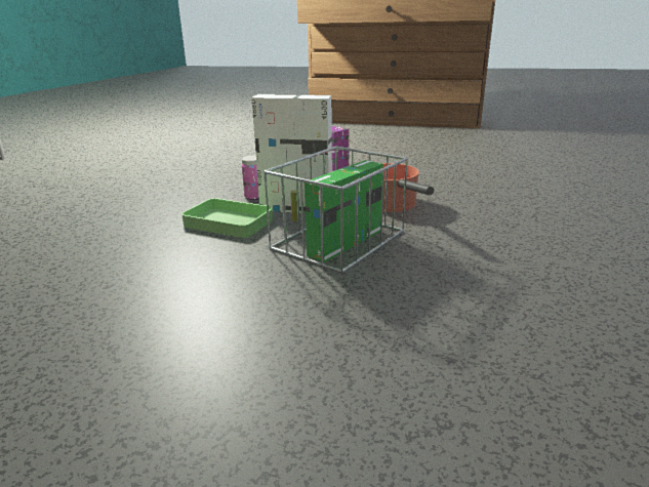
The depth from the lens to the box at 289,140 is 127 centimeters.
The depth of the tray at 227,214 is 134 centimeters.
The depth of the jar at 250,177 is 142 centimeters.
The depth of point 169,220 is 132 centimeters.
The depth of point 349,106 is 245 centimeters.
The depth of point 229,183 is 162 centimeters.
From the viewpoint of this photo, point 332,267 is 104 centimeters away.
